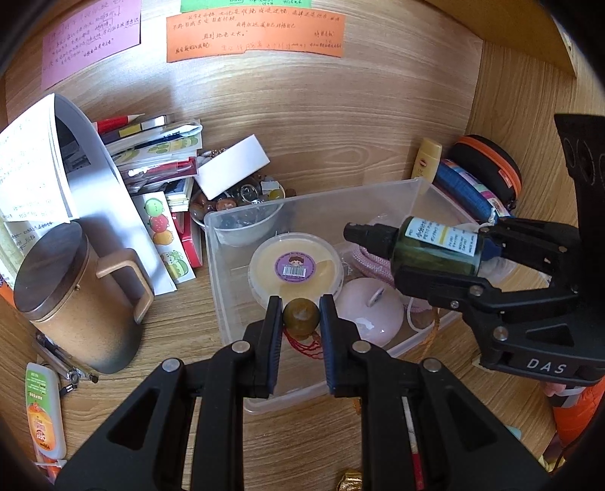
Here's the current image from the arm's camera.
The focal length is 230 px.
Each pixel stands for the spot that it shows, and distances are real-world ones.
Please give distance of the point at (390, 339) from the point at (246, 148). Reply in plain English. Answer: The vector from the point at (390, 339) to the point at (246, 148) has a length of 21.1cm.
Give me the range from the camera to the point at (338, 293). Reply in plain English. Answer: Looking through the camera, the point at (338, 293) is about 15.6cm away.
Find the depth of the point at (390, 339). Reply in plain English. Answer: Relative to the camera, the point at (390, 339) sits at a depth of 16.7cm.
